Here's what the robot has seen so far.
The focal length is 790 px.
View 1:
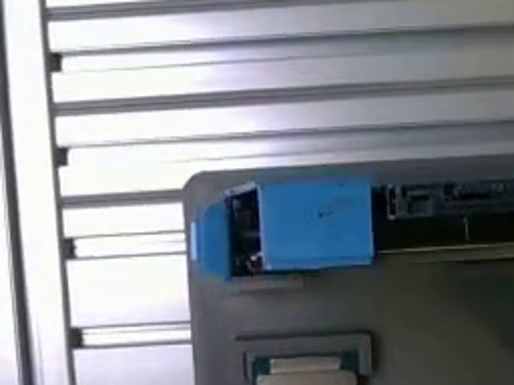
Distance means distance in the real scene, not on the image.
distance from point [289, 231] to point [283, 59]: 7 in.
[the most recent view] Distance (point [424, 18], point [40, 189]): 7 in.
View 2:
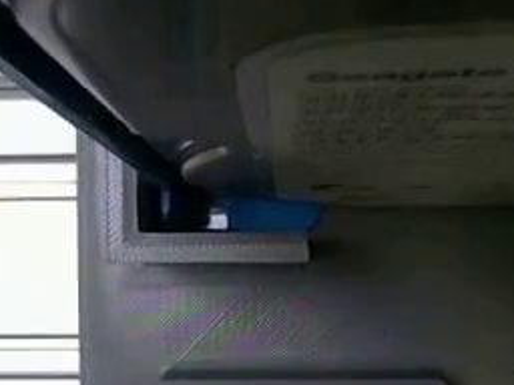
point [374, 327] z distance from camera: 6 in.
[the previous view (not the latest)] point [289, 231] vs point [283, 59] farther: Point [283, 59].
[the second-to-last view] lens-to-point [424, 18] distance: 13 in.
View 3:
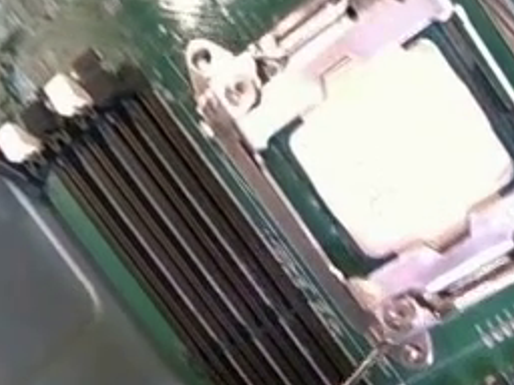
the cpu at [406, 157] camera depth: 7 in.
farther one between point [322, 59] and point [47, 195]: Point [47, 195].
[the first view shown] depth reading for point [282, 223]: 7 in.
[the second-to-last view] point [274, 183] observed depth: 5 in.
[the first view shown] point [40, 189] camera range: 13 in.
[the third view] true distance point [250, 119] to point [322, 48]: 1 in.
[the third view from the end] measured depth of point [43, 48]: 13 in.
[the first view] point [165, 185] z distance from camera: 13 in.
